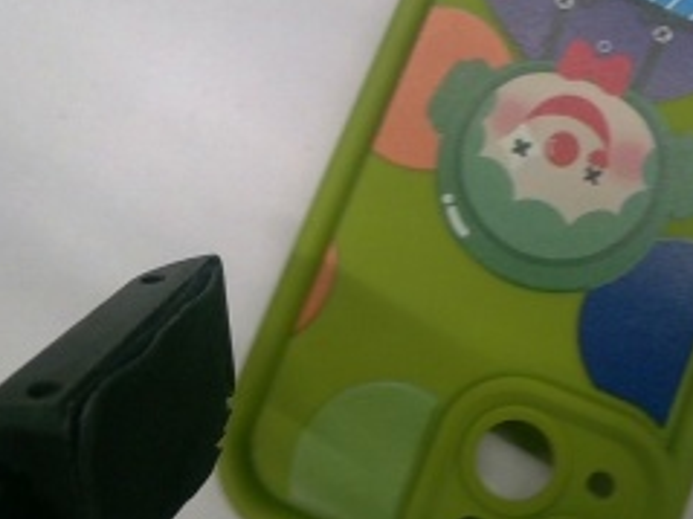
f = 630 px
Input: How much more remote from the camera is the surface at x=337, y=91 than the surface at x=590, y=479? Reply in plain English.
Output: The offset in depth of the surface at x=337, y=91 relative to the surface at x=590, y=479 is 2.2 centimetres.
Input: Find the distance between the surface at x=543, y=311 and the camera. Reply in plain English.
Output: From the lens, the surface at x=543, y=311 is about 10.5 centimetres away.
Input: The surface at x=265, y=375 — depth? Reply in plain English.
Output: From where the picture was taken, the surface at x=265, y=375 is about 11.7 centimetres away.
